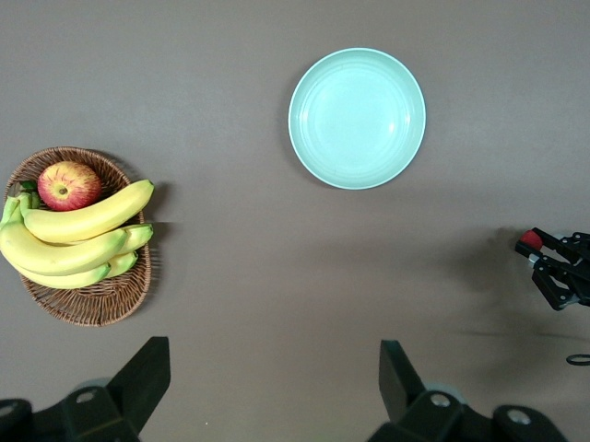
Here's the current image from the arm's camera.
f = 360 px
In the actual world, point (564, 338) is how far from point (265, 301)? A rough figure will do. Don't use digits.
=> five hundred eighteen millimetres
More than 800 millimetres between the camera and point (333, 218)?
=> no
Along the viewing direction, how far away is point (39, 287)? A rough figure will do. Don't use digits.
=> five hundred fifty-two millimetres
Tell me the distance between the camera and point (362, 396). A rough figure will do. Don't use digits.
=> six hundred twenty-seven millimetres
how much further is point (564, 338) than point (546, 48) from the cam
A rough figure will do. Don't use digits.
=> ninety millimetres
